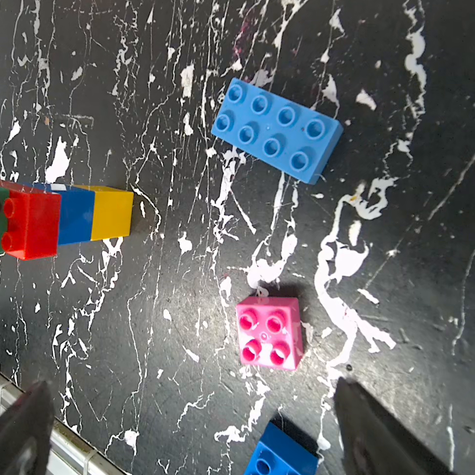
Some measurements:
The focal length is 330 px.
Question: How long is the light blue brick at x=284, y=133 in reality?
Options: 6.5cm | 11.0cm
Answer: 6.5cm

